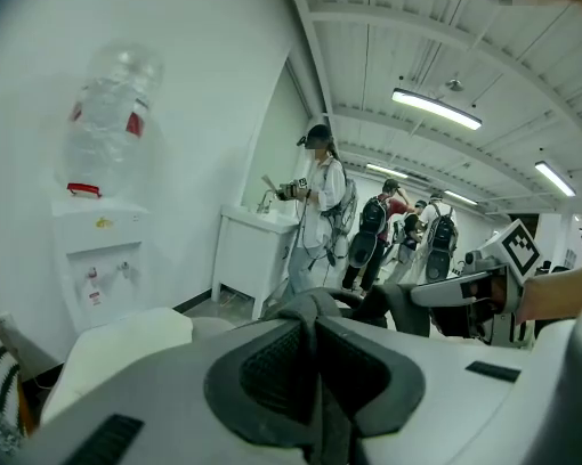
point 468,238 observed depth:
3.35 metres.
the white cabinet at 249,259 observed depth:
1.31 metres.
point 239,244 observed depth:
1.32 metres.
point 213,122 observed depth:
0.95 metres.
